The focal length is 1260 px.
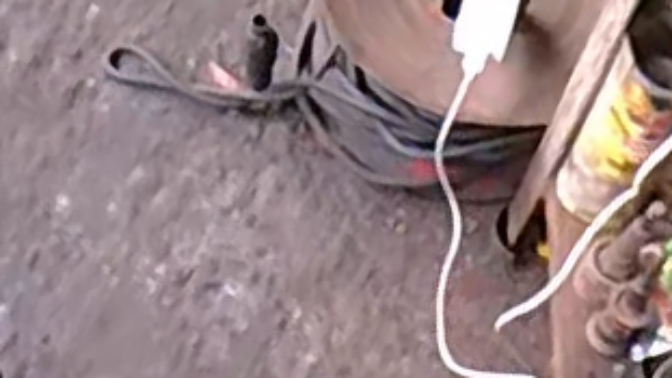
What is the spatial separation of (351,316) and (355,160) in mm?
143

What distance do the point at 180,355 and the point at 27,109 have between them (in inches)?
10.89

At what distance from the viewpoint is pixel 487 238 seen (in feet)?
3.59

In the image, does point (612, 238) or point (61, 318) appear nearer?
point (612, 238)

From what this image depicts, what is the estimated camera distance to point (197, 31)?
46.86 inches

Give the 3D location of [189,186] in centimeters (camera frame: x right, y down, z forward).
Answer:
(-13.0, -0.2, 111.1)

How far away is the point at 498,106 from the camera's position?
98.5cm

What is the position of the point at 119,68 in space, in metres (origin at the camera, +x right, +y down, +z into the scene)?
(-0.200, -0.112, 1.158)

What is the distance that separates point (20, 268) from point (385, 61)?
35.5 centimetres

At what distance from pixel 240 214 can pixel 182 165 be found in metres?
0.07

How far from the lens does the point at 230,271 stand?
1085 millimetres

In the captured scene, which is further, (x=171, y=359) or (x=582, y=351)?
(x=171, y=359)

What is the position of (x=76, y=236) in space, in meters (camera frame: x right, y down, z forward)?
(-0.224, 0.041, 1.082)

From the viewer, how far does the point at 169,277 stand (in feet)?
3.55

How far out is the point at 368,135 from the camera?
1.13 m

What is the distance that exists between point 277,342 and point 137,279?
13.3 cm

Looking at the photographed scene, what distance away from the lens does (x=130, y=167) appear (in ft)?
3.65

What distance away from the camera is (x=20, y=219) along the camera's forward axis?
3.555 feet

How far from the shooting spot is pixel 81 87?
1.15m

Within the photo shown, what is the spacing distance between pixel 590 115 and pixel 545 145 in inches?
3.55

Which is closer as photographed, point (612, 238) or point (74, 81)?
point (612, 238)
